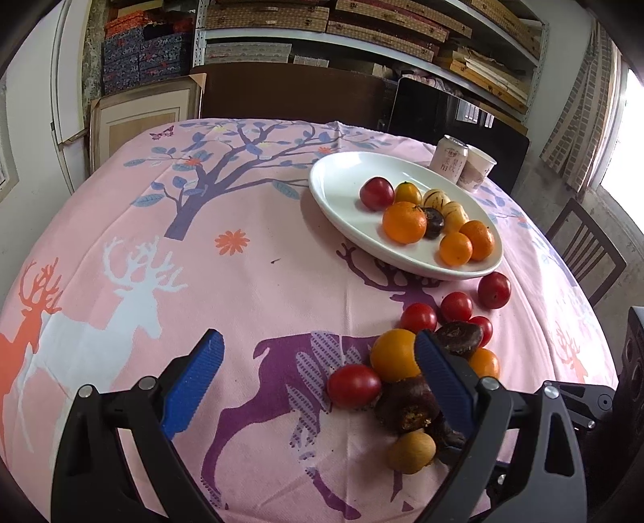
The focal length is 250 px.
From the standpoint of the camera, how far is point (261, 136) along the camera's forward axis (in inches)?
16.42

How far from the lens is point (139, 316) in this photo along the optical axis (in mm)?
149

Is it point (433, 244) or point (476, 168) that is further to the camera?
point (476, 168)

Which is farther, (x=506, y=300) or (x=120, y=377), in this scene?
(x=506, y=300)

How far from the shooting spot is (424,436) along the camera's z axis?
0.11 metres

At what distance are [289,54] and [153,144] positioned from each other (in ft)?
2.92

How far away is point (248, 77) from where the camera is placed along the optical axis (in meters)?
0.82

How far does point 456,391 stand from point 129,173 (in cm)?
43.7

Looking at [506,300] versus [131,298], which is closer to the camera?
[131,298]

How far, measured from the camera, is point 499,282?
19.9cm

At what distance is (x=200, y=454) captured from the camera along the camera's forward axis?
0.10 m

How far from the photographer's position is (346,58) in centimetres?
89.2

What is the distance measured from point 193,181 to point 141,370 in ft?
0.80

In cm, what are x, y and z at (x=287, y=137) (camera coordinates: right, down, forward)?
(-5.9, -24.4, 42.9)

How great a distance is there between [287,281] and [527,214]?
1716 mm

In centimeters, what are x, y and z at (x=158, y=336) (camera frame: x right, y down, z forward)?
(-11.4, 5.0, 14.4)

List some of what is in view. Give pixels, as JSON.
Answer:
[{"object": "chair", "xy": [584, 250]}]

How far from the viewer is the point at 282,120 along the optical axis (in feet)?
1.62
